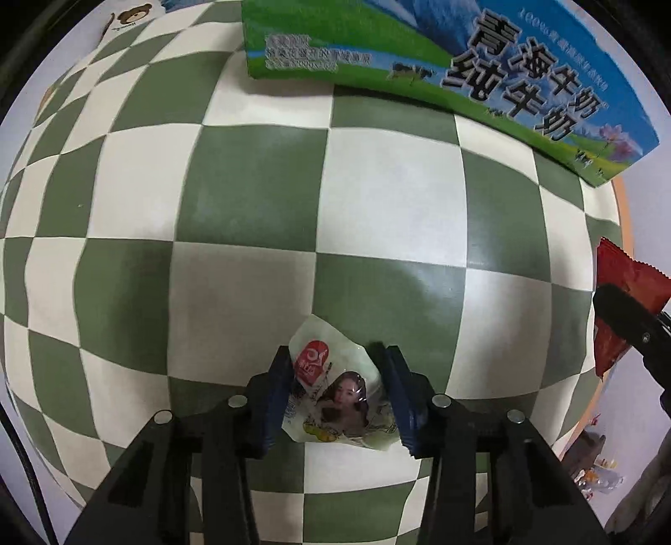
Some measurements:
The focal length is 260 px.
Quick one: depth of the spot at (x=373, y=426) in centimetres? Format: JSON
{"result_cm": 9.8}
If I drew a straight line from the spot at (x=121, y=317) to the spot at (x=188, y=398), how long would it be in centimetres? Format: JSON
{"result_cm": 6.2}
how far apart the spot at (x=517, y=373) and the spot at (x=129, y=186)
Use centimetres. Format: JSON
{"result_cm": 27.5}
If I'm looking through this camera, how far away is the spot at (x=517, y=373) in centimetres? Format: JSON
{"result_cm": 13.0}
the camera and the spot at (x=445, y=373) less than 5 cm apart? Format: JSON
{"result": false}
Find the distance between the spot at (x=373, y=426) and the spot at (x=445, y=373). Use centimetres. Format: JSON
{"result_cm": 5.3}
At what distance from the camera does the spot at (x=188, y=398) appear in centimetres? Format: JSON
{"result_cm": 11.6}
